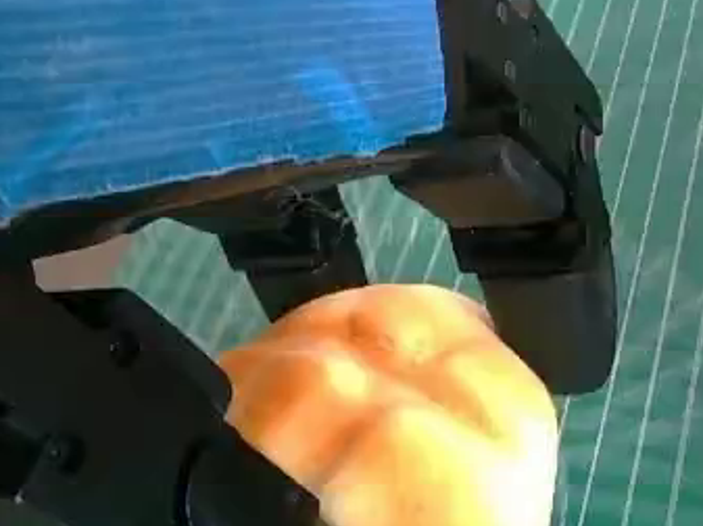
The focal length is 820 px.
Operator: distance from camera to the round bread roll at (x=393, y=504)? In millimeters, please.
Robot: About 121 millimeters
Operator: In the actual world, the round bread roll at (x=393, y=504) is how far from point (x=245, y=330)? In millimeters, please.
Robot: About 131 millimeters
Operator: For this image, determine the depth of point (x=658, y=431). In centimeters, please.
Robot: About 18.6 centimeters
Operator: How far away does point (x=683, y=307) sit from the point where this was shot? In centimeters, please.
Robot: About 20.2 centimeters
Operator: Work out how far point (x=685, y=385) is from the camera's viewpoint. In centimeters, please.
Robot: About 19.0 centimeters
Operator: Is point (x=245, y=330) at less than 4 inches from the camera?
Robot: Nope
